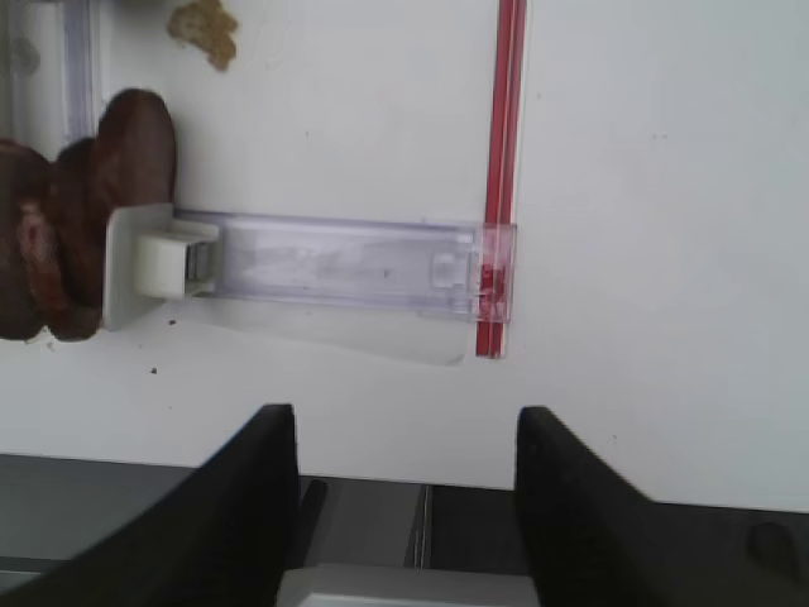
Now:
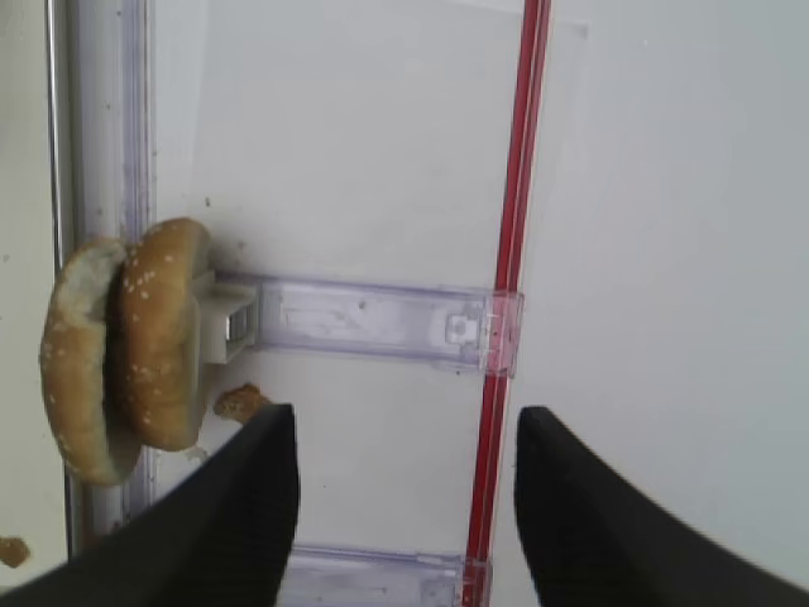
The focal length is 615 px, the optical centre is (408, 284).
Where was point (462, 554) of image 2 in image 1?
[478, 224]
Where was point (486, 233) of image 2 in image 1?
out of view
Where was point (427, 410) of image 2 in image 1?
[432, 27]
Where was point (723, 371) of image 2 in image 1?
out of view
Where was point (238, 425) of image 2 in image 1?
[199, 58]
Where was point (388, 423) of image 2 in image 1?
[384, 47]
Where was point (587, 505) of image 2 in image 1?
on the gripper
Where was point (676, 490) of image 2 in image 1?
[746, 121]
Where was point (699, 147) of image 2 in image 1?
out of view
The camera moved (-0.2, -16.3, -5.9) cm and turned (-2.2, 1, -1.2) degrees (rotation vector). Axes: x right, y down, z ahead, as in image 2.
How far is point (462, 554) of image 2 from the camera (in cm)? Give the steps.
In image 1: (478, 224)
Lens distortion: small
Without the rotation = (478, 224) rotated by (2.2, -1, 1.2) degrees = (469, 202)
Shift in y = 202 − 554 = -352 px
Pixels from centre = 202 − 284 = -82 px
Depth = (focal length × move down − pixels from centre × move ahead) / shift = (615 × (-16.3) − (-82) × (-5.9)) / (-352) = (-10024.5 − 483.8) / (-352) = -10508.3 / (-352) = 29.9 cm
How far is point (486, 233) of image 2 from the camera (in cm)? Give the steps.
In image 1: out of view, so can't triangulate
Estimated depth ≈ 26.8 cm
